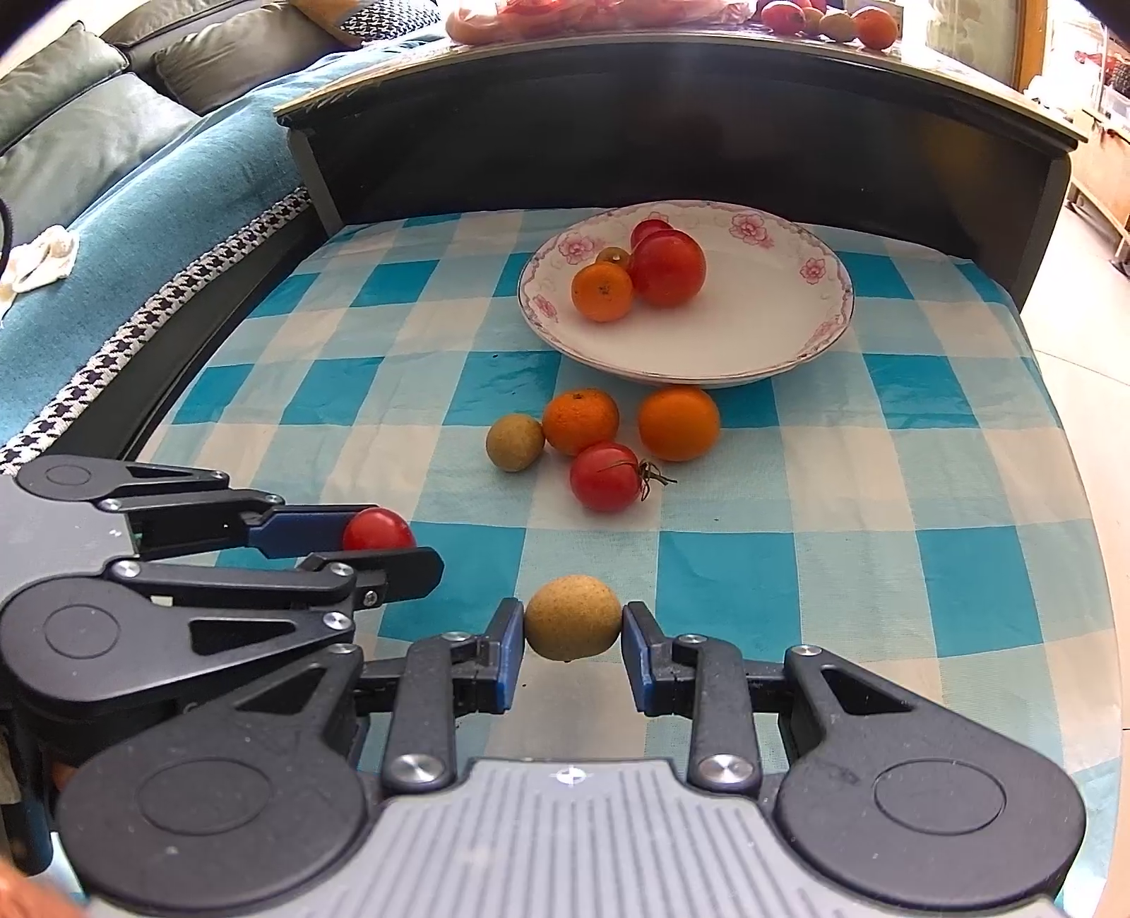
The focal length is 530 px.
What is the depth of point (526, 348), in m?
0.29
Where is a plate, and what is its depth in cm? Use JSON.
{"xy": [775, 301], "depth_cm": 26.9}
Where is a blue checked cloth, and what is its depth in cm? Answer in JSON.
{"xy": [888, 505], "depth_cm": 19.6}
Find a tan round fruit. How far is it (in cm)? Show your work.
Pixel: (574, 613)
Edges: (572, 575), (572, 659)
Size in the image = 659 - 575 = 84 px
Real size ≈ 2.3 cm
Distance = focal length · real size / size in the image = 530 · 2.3 / 84 = 14.5 cm
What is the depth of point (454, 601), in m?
0.21
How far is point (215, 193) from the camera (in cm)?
32.6
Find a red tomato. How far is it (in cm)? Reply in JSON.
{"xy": [374, 527], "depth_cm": 16.9}
